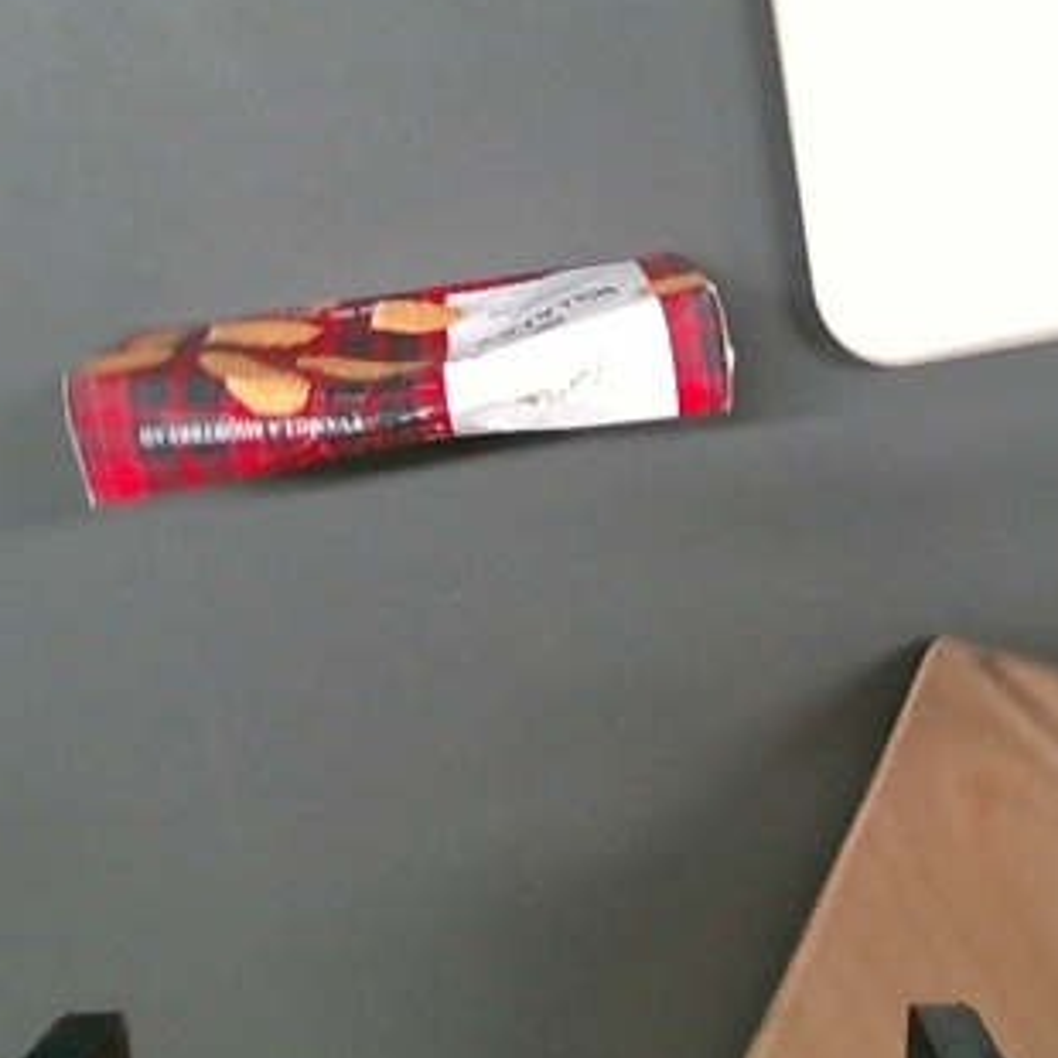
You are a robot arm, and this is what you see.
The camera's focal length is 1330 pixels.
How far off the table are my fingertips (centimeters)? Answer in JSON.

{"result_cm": 38.3}

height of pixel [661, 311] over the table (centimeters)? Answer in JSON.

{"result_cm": 9.9}

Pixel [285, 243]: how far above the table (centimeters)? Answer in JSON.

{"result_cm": 0.0}

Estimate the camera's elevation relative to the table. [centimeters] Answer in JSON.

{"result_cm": 52.3}

